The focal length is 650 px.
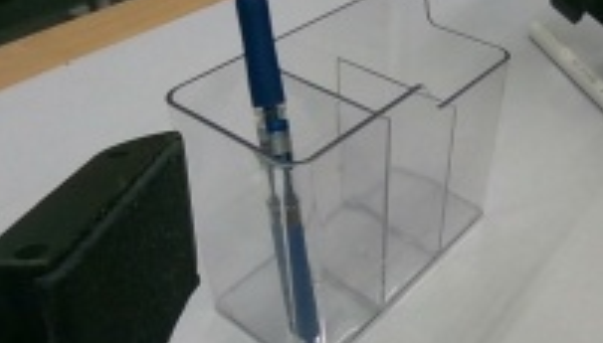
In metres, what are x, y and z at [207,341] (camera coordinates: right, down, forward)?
(-0.037, 0.068, 0.264)

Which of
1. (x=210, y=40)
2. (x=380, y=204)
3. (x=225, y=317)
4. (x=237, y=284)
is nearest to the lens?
(x=380, y=204)

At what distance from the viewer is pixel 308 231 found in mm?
202

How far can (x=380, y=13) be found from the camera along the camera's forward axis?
28.3 cm

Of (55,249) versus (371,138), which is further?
(371,138)

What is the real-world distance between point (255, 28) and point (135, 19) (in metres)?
0.35

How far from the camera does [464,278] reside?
0.915 feet

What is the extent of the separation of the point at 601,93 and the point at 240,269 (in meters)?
0.26

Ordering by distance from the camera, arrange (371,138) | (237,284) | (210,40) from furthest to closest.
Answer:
(210,40) → (237,284) → (371,138)

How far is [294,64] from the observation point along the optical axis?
0.26 meters

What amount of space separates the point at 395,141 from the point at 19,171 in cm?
23.0

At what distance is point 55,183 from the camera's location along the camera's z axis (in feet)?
1.16

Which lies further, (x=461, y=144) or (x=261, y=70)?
(x=461, y=144)

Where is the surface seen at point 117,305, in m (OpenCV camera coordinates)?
(-0.022, 0.017, 0.083)

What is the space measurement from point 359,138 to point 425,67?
108 millimetres

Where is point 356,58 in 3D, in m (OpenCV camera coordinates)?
(0.025, -0.049, 0.283)

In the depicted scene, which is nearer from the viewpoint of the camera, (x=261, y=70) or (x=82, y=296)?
(x=82, y=296)

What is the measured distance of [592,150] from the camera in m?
0.35

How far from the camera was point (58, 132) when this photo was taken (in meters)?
0.39

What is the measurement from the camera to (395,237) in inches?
9.74

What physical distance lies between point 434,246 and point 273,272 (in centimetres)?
8.9

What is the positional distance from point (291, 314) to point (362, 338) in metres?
0.04

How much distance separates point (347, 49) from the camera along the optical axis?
0.28 meters
